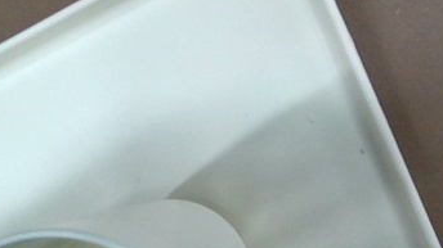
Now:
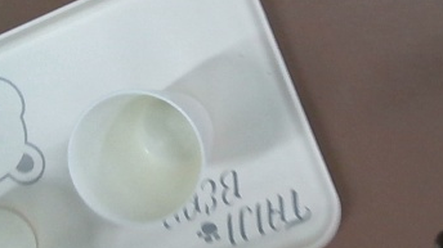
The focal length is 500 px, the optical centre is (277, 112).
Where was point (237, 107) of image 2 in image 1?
[305, 212]
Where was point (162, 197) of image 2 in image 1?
out of view
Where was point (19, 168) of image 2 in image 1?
out of view
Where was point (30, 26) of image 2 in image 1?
out of view
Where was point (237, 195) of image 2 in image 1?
out of view
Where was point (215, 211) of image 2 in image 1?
out of view
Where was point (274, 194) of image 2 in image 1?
out of view
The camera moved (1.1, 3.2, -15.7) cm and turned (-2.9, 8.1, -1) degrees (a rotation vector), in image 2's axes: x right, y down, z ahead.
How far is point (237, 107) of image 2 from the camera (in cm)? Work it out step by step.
In image 1: (305, 212)
Lens distortion: small
Without the rotation = (305, 212) rotated by (2.9, -8.1, 1) degrees = (233, 186)
Parallax in y = 186 - 107 = 79 px
Pixels from centre = 186 - 112 = 74 px
Depth = (focal length * move down - pixels from centre * move ahead) / parallax = (500 * 3.2 - 74 * (-15.7)) / 79 = (1600 - (-1161.8)) / 79 = 2761.8 / 79 = 35.0 cm
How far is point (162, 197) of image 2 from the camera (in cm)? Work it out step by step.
In image 1: out of view, so can't triangulate
Depth: about 31.8 cm
